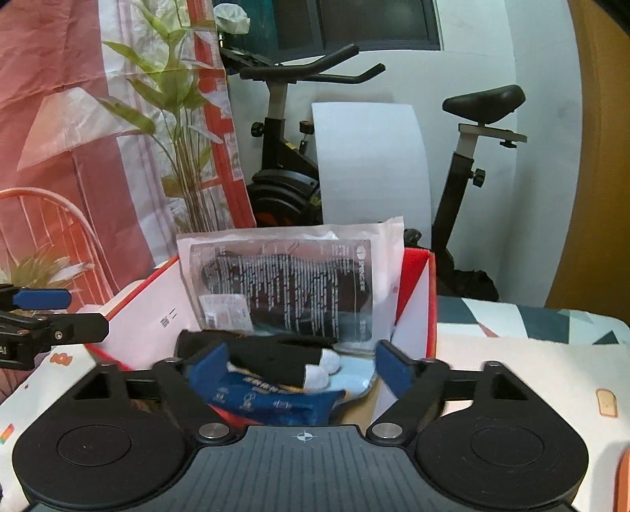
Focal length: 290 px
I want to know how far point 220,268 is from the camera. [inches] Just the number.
14.1
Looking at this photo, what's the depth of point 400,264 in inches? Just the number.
12.3
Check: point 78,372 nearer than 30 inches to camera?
Yes
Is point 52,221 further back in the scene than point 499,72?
No
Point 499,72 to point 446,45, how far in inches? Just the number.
8.6
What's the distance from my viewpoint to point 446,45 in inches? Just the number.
28.4
